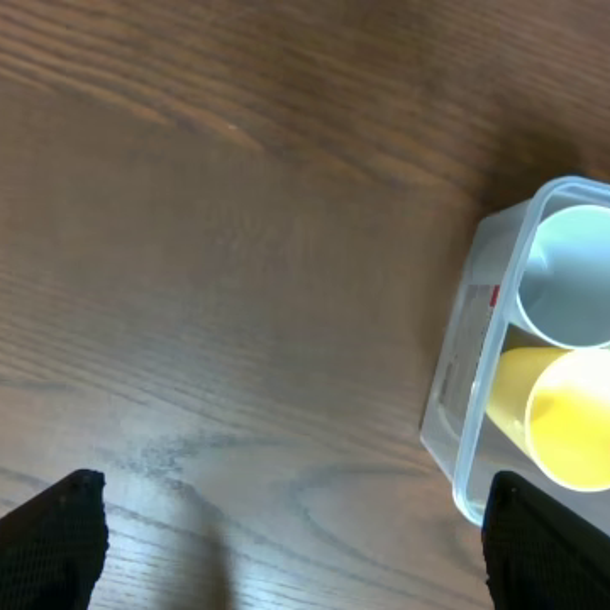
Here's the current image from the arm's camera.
lateral move to align with the yellow cup at (575,407) - 17.0 cm right
estimated depth of the yellow cup at (575,407) - 32.2 cm
